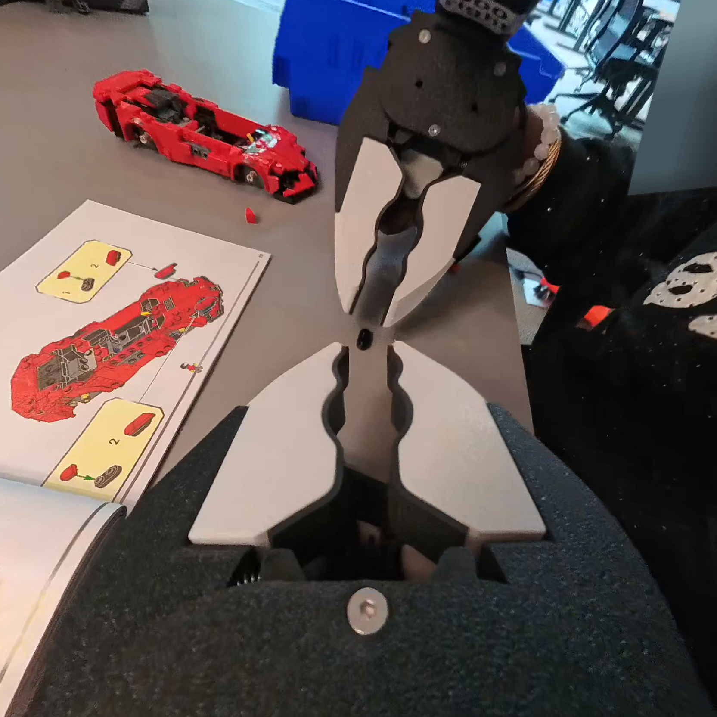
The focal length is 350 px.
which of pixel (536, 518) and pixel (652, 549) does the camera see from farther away pixel (652, 549)
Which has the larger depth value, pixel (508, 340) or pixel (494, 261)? pixel (494, 261)
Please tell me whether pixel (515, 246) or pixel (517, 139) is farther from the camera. pixel (515, 246)
